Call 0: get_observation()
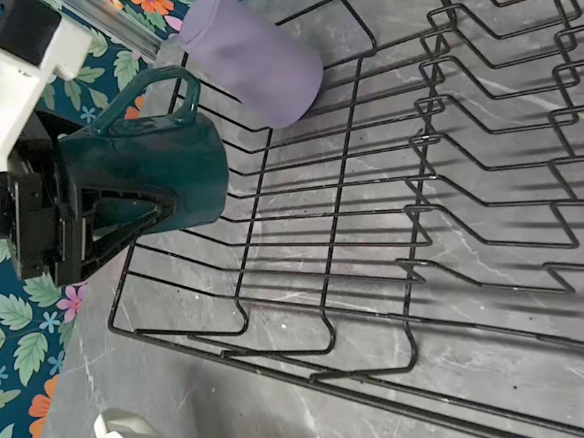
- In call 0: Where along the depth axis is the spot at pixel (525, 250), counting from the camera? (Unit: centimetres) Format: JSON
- {"answer_cm": 33.1}
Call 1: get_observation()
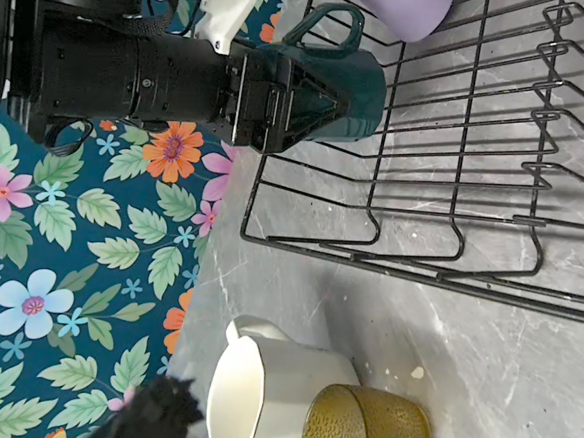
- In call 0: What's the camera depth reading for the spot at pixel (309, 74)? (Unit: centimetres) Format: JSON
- {"answer_cm": 46.7}
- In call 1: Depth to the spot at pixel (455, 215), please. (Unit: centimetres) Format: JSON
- {"answer_cm": 37.1}
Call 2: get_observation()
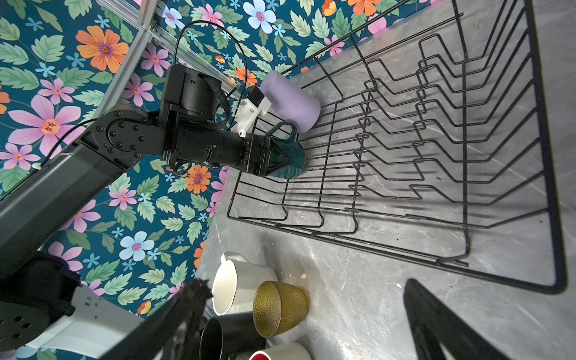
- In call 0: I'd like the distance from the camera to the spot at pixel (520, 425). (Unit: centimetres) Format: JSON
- {"answer_cm": 30.5}
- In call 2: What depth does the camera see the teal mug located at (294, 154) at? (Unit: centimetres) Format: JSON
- {"answer_cm": 42.4}
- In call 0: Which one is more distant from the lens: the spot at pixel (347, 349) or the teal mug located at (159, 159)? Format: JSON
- {"answer": "spot at pixel (347, 349)"}
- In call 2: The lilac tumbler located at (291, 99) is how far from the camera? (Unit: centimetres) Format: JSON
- {"answer_cm": 43.1}
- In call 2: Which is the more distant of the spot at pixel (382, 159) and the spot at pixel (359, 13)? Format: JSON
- {"answer": "spot at pixel (359, 13)"}
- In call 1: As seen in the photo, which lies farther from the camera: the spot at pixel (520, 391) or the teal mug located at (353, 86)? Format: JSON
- {"answer": "teal mug located at (353, 86)"}
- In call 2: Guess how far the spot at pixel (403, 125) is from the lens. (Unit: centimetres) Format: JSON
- {"answer_cm": 35.0}
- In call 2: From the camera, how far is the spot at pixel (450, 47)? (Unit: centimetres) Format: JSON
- {"answer_cm": 34.0}
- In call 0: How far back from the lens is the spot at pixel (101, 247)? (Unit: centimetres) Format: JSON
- {"answer_cm": 28.8}
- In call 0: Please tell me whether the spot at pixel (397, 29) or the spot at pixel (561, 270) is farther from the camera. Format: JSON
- {"answer": "spot at pixel (397, 29)"}
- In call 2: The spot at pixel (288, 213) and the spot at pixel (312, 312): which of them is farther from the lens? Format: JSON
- {"answer": "spot at pixel (288, 213)"}
